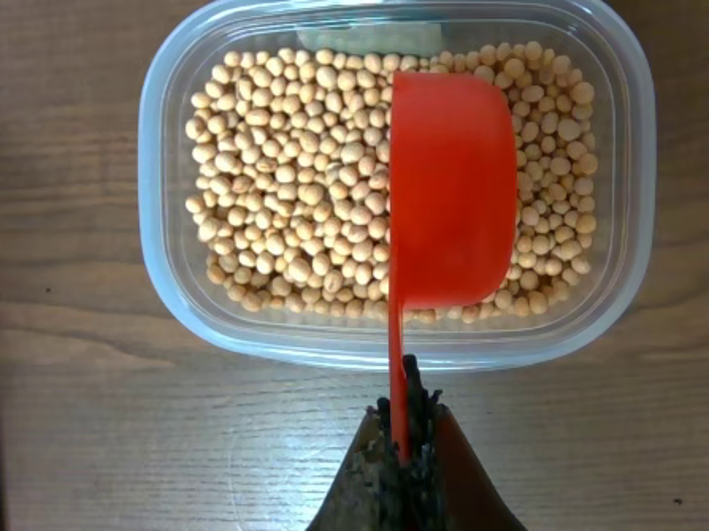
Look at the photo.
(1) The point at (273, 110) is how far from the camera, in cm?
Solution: 18.0
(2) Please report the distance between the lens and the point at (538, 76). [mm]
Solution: 165
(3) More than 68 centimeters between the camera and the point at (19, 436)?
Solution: no
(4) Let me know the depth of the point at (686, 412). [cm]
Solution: 21.0
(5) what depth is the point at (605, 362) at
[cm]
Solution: 21.5
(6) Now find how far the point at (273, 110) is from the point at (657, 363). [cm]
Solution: 18.7
